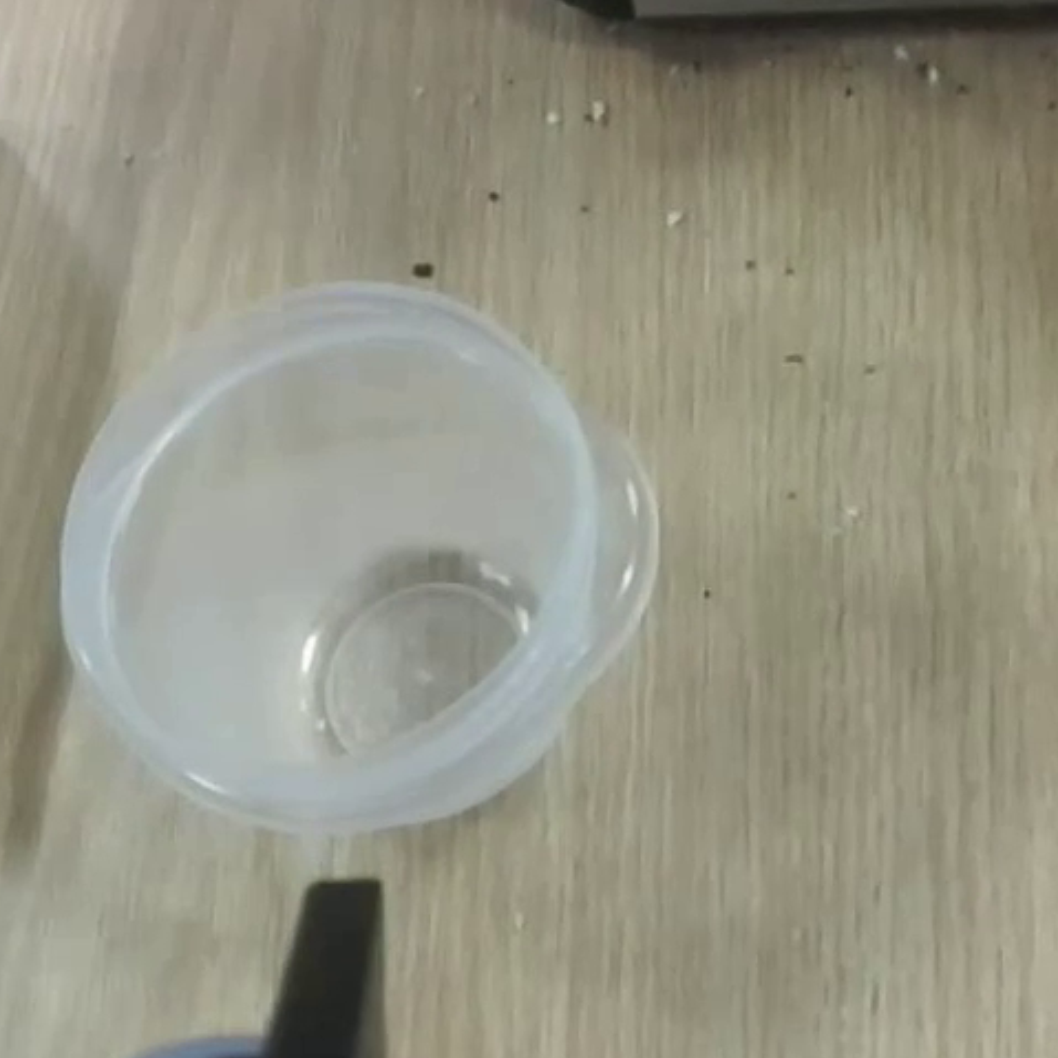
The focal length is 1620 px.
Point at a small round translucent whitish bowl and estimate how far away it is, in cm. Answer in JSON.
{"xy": [363, 513], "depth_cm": 31.2}
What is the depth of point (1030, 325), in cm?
31.3
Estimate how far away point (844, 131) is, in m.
0.339
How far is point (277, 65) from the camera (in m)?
0.382
